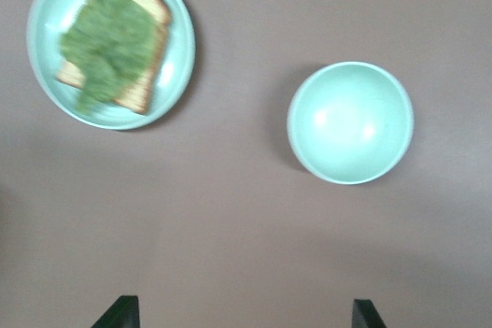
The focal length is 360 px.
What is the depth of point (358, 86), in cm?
42.3
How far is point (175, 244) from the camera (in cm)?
48.8
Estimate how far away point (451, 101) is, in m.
0.445
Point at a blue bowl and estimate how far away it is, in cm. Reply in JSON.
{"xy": [350, 121], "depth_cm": 44.2}
